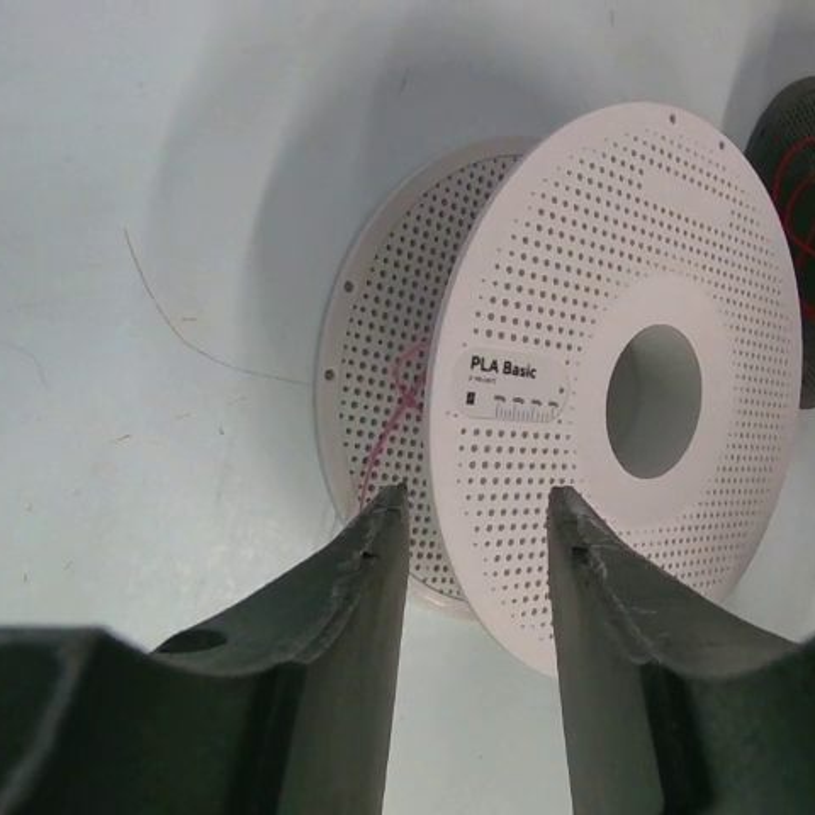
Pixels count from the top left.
Operator: Which way should the white perforated spool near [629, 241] slide to reach the farther side edge of the photo, left or right?
Robot: left
Operator: With 12 o'clock as straight ahead, which is closer to the direction of the white perforated spool for a viewer in front of the camera looking back at it: 9 o'clock or 3 o'clock?
Robot: 9 o'clock
